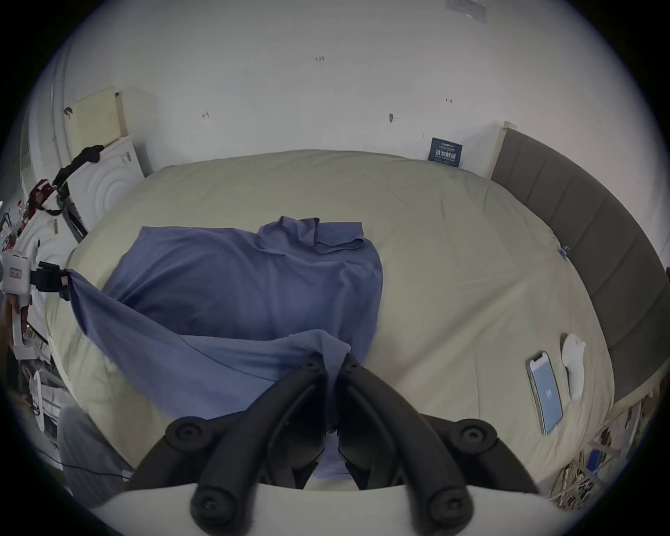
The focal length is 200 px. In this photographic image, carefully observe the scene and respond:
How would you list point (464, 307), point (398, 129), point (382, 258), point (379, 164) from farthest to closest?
point (398, 129)
point (379, 164)
point (382, 258)
point (464, 307)

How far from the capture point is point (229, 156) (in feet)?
2.918

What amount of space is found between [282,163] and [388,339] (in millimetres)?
709

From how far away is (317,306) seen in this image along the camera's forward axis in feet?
0.870

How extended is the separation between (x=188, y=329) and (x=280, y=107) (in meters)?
0.982

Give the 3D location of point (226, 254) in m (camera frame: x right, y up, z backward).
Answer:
(-0.193, 0.024, -0.319)

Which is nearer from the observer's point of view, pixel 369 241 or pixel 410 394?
pixel 410 394

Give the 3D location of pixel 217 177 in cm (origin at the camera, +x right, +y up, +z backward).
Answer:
(-44.0, 34.1, -60.7)

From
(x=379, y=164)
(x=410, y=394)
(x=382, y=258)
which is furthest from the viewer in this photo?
(x=379, y=164)

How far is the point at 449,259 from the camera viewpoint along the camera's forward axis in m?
0.334

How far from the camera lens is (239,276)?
0.958ft

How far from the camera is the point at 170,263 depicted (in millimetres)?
308

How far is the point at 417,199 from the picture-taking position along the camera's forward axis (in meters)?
0.481

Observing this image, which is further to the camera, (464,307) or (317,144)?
(317,144)

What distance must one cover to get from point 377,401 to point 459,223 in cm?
47.8

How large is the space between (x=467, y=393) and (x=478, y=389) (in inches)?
0.78

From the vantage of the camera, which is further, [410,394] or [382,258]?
[382,258]

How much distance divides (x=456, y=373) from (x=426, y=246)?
23.5 cm

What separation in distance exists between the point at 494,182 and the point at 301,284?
3.246 feet

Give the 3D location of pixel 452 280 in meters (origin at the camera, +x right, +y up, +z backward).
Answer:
(0.200, -0.021, -0.302)

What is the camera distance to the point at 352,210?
1.415ft

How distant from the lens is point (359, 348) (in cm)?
22.7

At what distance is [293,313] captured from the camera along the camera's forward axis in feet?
0.852
